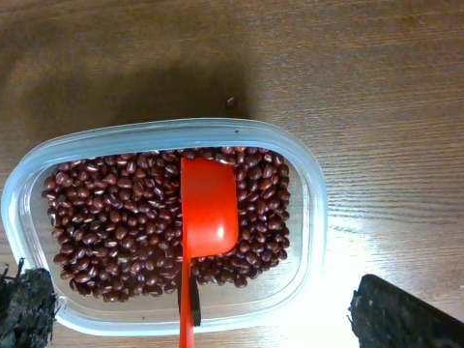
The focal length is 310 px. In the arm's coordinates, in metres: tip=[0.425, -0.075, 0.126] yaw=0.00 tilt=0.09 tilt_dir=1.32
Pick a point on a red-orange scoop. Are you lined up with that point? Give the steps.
Red-orange scoop: pixel (207, 175)
Where the gripper would land: (205, 197)
Gap right in the image ≈ 0.001 m
Gap up in the image ≈ 0.009 m
Image right, in the arm's axes = (cos(yaw), sin(yaw)) = (cos(0.00), sin(0.00)) = (1.000, 0.000)
Image up, in the arm's axes = (-sin(yaw), cos(yaw)) = (0.000, 1.000)
Move = gap right × image right + gap up × image up = 0.001 × (1.000, 0.000) + 0.009 × (0.000, 1.000) = (0.001, 0.009) m
Target = tip + move = (0.425, -0.075) + (0.001, 0.009) = (0.426, -0.066) m
Length of the move = √(0.001² + 0.009²) = 0.009 m
Lined up (within 0.02 m)? 0.009 < 0.02, so yes
